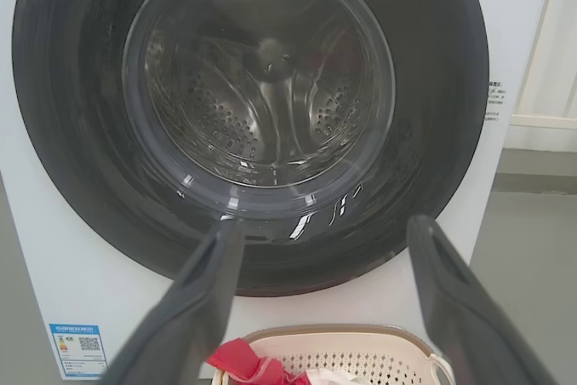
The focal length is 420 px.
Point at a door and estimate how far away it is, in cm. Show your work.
Location: (442, 34)
Edge pixels: (15, 80), (487, 80)
Size in pixels = 487 - 15 = 472 px
True size ≈ 47.7 cm
Depth = focal length × true size / size in pixels = 420 × 47.7 / 472 = 42.4 cm
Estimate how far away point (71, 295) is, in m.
0.553
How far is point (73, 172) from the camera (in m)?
0.444
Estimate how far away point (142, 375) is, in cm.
6.4
